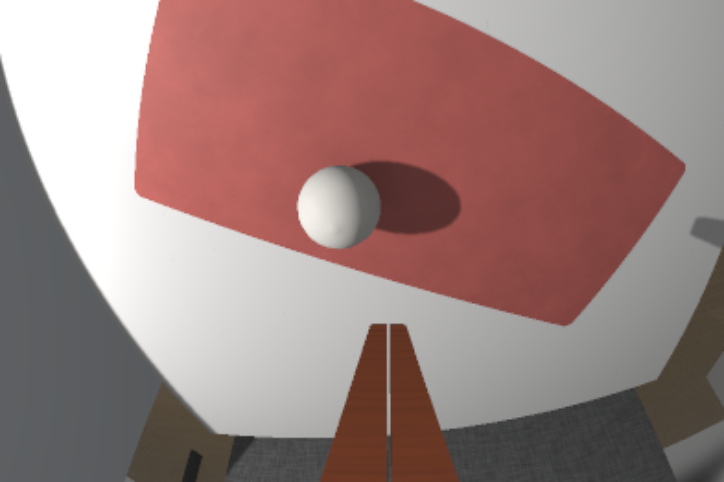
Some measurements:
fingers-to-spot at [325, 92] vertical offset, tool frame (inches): up 2.0
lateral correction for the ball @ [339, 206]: left
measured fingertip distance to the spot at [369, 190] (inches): 5.2
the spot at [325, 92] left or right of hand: left
